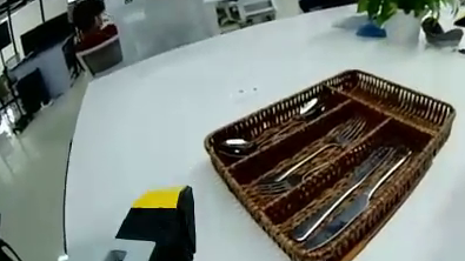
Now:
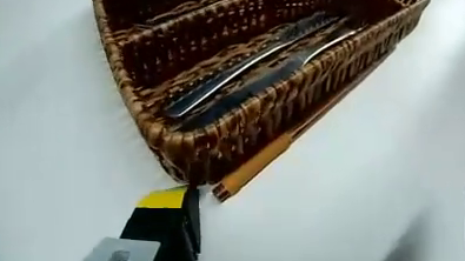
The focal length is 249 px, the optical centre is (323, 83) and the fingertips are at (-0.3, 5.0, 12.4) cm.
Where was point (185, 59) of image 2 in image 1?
[297, 205]
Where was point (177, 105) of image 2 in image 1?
[298, 232]
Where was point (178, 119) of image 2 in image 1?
[304, 241]
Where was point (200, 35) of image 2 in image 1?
[304, 191]
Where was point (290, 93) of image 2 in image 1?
[364, 220]
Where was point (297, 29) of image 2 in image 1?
[362, 171]
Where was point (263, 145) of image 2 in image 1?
[351, 247]
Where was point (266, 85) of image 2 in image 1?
[350, 218]
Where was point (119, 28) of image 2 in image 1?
[243, 184]
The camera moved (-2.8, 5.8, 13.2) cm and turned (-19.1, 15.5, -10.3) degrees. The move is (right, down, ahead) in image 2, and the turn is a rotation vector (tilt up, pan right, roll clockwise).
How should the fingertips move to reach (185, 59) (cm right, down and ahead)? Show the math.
Same point in image 1: (297, 205)
Lens distortion: too large to triangulate
Depth by eye ≈ 16.1 cm
Right of the camera ≈ -10.1 cm
Down from the camera ≈ -1.8 cm
Offset = (right, down, depth) - fingertips = (-10.1, -1.8, 16.1) - (-0.3, 5.0, 12.4) = (-9.8, -6.8, 3.7) cm
Is that point where the fingertips would close? no
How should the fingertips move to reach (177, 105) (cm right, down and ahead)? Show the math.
Same point in image 1: (298, 232)
Lens distortion: too large to triangulate
Depth by eye ≈ 14.2 cm
Right of the camera ≈ -9.6 cm
Down from the camera ≈ 1.4 cm
Offset = (right, down, depth) - fingertips = (-9.6, 1.4, 14.2) - (-0.3, 5.0, 12.4) = (-9.3, -3.6, 1.8) cm
Is that point where the fingertips would close? no
